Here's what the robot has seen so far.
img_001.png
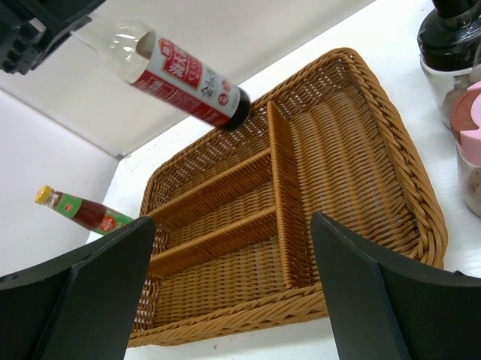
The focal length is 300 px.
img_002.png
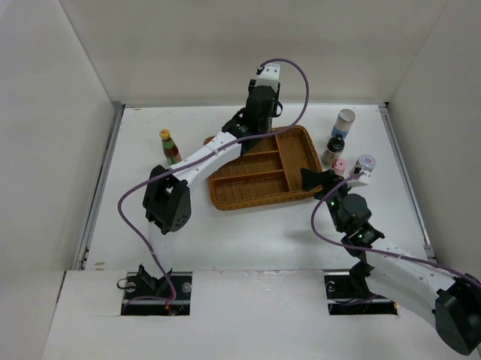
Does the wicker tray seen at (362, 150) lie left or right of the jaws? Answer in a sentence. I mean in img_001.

I'm going with right.

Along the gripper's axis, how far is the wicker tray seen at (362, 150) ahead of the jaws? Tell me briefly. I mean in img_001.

About 0.157 meters, forward only.

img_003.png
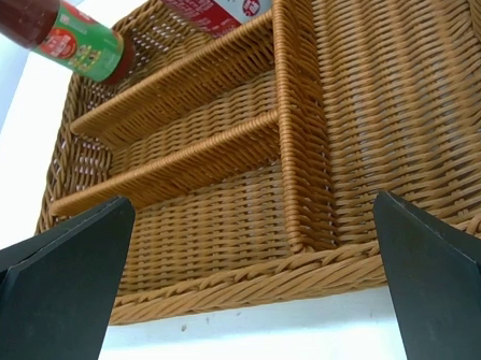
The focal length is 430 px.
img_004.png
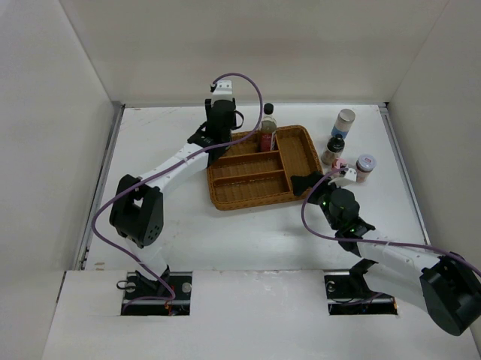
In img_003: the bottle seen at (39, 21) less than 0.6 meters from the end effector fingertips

yep

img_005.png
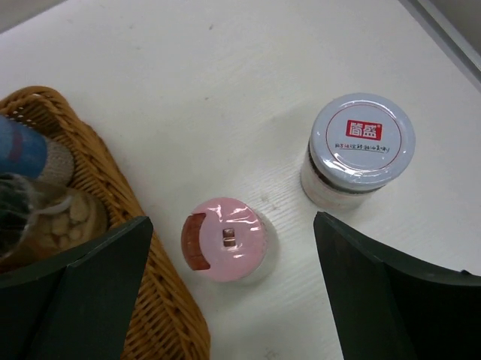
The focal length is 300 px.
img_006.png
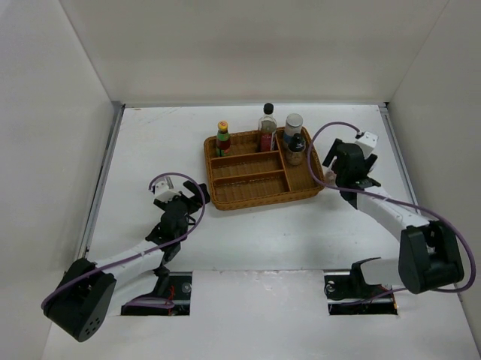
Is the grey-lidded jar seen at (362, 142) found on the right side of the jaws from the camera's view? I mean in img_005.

yep

